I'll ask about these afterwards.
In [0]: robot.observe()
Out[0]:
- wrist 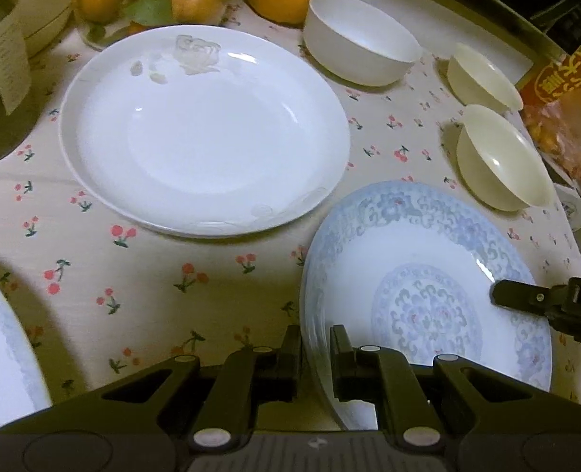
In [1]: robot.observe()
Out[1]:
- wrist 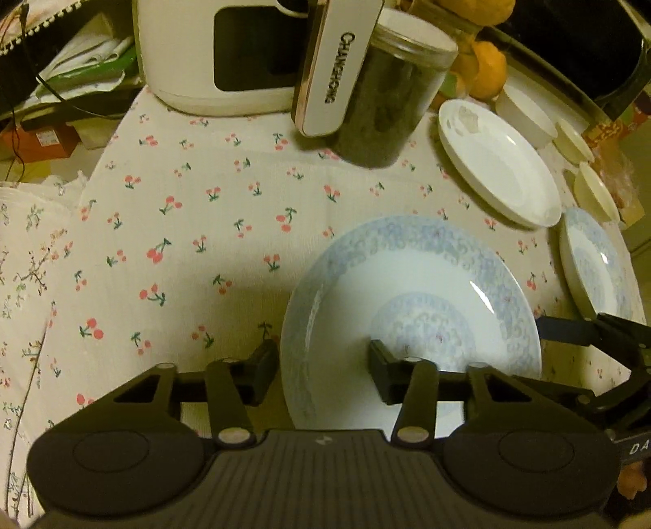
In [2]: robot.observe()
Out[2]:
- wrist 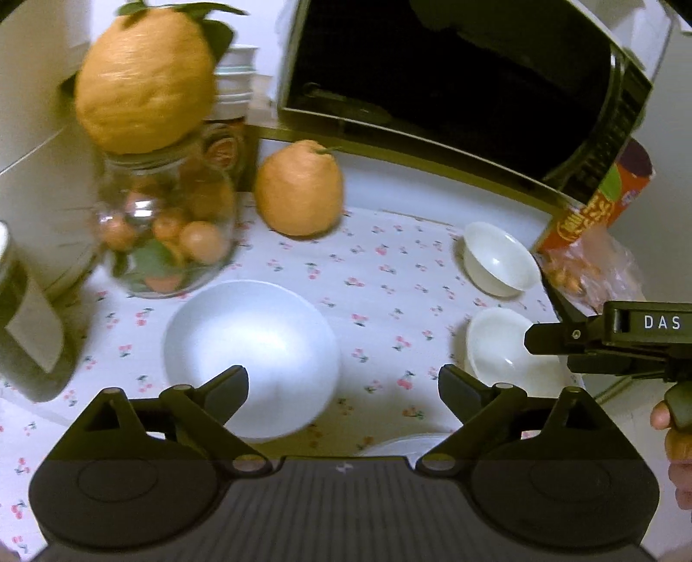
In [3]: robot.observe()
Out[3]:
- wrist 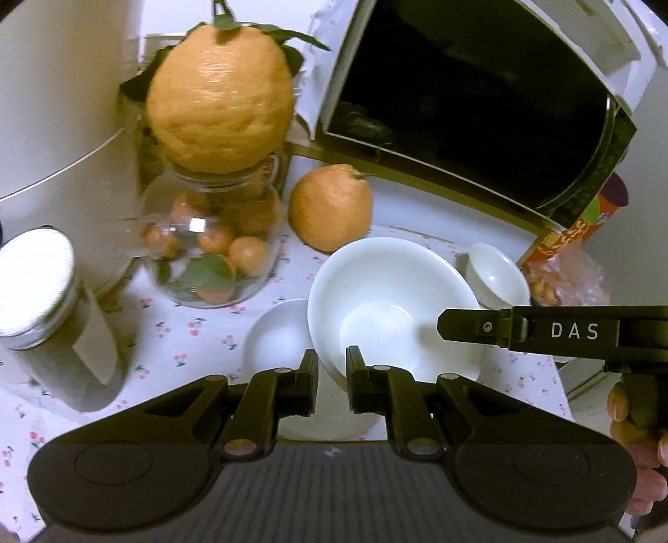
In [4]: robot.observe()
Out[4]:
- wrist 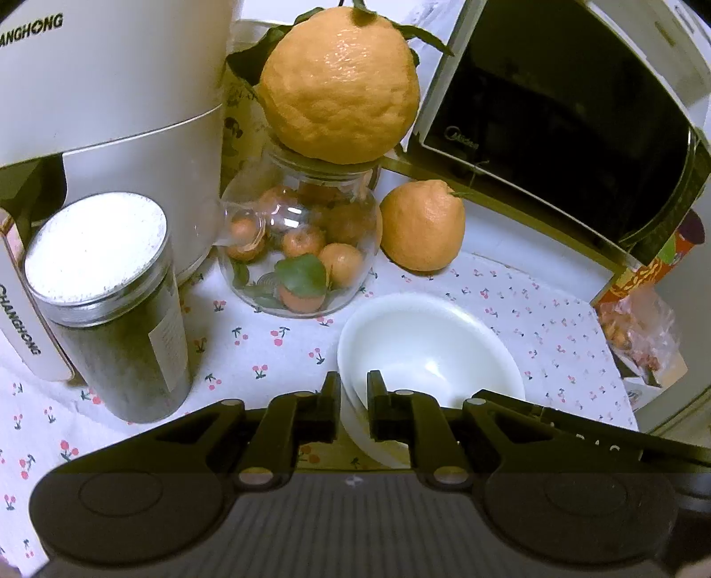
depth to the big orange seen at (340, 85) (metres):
0.121
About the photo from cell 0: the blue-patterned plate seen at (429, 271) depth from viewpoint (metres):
0.188
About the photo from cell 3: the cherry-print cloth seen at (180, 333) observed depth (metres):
0.211
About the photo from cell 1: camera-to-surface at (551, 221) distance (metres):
0.220
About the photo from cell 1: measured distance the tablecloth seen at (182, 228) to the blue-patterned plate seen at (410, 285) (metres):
0.139
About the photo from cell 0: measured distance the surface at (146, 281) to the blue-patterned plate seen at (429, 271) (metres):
0.148
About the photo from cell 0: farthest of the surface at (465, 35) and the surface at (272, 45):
surface at (465, 35)
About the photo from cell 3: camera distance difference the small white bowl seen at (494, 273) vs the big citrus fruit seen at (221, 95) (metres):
0.268
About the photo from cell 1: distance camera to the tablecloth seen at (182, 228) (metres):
0.163
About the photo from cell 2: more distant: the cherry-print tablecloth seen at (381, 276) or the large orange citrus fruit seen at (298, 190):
cherry-print tablecloth
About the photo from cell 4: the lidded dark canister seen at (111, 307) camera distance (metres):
0.088
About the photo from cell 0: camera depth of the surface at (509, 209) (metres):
0.239
